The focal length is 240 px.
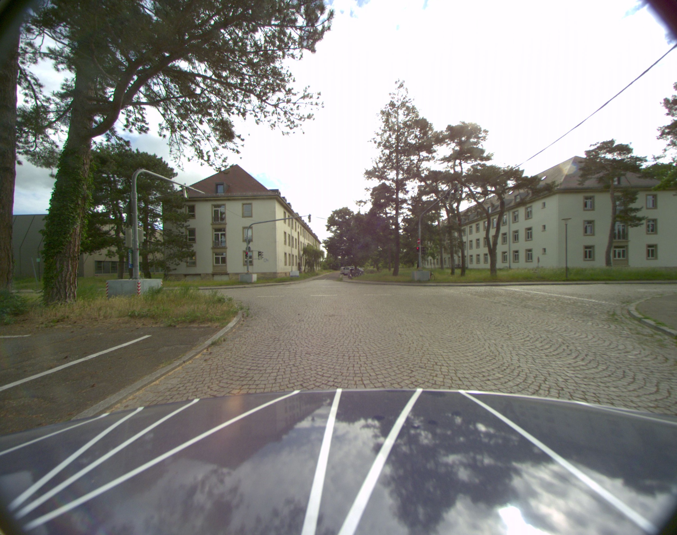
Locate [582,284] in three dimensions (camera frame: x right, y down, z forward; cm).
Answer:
(1925, 115, 1888)

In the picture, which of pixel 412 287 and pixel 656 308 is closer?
pixel 656 308

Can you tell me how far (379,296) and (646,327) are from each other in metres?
9.14

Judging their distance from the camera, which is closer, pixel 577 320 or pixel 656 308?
pixel 577 320

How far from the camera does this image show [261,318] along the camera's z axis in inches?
317

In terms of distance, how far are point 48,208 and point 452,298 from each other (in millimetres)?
16094

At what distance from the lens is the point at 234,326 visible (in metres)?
6.68

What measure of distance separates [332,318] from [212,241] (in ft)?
108

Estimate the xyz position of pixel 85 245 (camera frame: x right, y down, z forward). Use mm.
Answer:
(-8926, -864, 8344)

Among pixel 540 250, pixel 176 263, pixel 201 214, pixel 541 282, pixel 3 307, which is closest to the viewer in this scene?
pixel 3 307

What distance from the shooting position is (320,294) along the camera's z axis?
576 inches

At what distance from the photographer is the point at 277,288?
805 inches

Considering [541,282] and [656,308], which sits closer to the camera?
[656,308]

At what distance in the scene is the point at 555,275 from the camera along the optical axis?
71.0 ft

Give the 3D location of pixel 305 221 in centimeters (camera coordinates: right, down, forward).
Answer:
(-920, -1295, 6298)

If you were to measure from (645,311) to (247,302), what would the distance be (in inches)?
615

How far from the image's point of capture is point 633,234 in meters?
33.2

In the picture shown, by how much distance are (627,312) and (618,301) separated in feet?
11.2

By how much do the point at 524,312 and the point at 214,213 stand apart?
3734 centimetres

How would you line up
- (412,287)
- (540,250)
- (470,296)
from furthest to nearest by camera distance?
(540,250) > (412,287) > (470,296)

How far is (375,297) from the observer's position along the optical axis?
13181 mm

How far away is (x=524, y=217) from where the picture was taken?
3987cm

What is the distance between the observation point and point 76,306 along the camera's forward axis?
7.86 metres
